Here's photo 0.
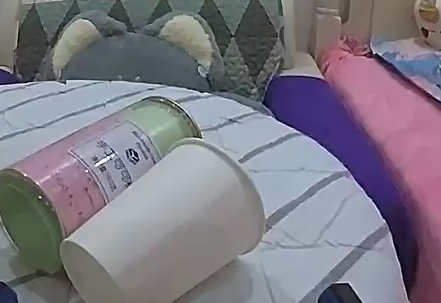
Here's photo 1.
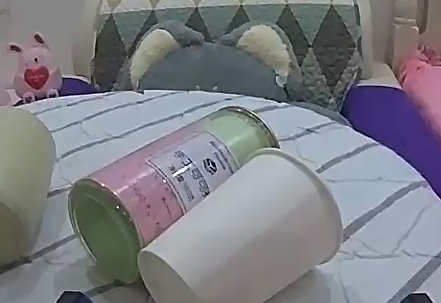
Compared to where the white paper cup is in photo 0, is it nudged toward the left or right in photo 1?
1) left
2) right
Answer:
2
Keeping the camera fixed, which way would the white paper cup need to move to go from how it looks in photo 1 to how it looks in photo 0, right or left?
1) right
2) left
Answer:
2
